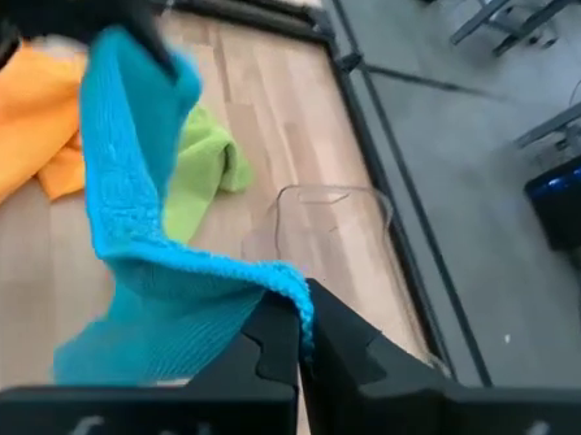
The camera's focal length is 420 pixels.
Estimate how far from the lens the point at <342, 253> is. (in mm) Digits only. 611
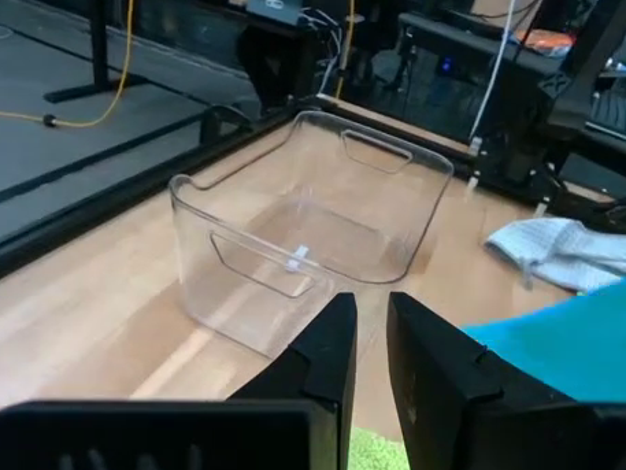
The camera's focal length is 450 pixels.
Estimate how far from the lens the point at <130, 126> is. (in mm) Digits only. 2539
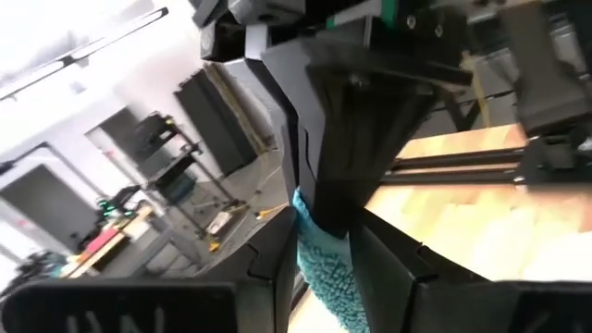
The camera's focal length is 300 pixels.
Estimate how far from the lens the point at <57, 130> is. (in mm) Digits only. 3260
